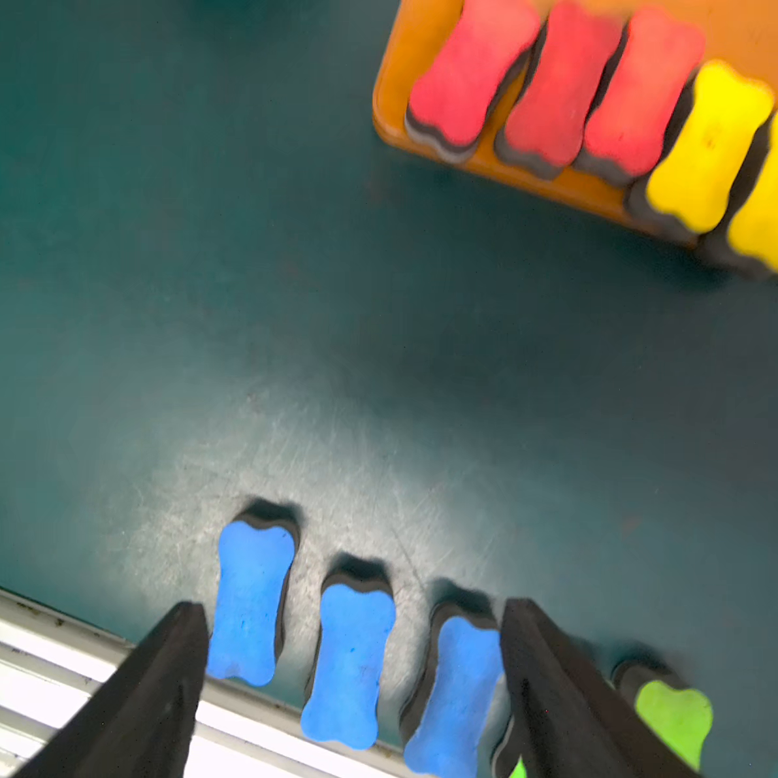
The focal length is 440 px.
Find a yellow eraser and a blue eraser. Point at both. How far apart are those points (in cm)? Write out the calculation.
Yellow eraser: pixel (731, 102), depth ≈ 20.9 cm
Blue eraser: pixel (257, 551), depth ≈ 21.7 cm
Difference across the image ≈ 30.4 cm
Depth difference = 21.7 − 20.9 = 0.8 cm
Distance = √(difference across the image² + depth difference²) = √(30.4² + 0.8²) = 30.4 cm
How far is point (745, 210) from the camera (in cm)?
20.7
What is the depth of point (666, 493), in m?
0.234
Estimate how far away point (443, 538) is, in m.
0.236
